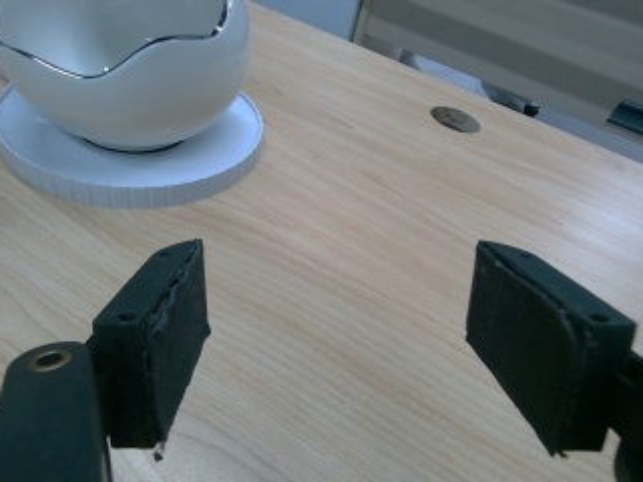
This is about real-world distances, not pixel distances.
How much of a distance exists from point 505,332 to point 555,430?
0.069ft

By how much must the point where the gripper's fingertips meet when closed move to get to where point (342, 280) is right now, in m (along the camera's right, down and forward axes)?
(0.008, 0.015, 0.124)

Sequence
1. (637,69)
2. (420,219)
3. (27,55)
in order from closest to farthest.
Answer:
(27,55), (420,219), (637,69)

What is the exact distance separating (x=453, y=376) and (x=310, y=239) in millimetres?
105

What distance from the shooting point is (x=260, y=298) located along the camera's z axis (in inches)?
8.47

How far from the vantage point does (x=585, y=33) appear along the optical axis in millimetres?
1161

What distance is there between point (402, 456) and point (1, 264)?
19.7 cm

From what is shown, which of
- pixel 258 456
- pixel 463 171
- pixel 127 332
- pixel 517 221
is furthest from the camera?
pixel 463 171

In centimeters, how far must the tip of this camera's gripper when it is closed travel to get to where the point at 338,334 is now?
10.5

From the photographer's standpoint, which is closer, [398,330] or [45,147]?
[398,330]

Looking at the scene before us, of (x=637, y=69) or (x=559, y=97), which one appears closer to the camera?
(x=637, y=69)

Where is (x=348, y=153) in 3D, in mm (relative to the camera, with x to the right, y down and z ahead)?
(20, -66, 333)

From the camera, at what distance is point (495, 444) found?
0.187 meters

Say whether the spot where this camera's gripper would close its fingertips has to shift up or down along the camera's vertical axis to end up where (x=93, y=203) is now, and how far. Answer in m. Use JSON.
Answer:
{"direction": "up", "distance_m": 0.027}

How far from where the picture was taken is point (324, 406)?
0.597ft

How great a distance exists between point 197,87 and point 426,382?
0.594 ft

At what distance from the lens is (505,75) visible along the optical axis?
1309 millimetres

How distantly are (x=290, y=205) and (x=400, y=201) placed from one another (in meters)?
0.080

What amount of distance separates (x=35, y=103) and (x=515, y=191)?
32.8 cm

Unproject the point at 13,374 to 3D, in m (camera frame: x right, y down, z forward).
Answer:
(-0.044, 0.019, 0.060)

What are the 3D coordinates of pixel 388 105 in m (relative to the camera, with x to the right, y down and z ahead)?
(0.063, -0.127, 0.412)

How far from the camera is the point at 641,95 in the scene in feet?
3.842

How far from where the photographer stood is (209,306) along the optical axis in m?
0.205

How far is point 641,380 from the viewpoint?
0.067 m

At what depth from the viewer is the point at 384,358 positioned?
206 mm

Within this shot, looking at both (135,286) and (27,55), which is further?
(27,55)

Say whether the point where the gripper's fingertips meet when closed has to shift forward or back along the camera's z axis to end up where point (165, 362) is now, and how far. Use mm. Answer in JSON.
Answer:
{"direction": "back", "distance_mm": 38}
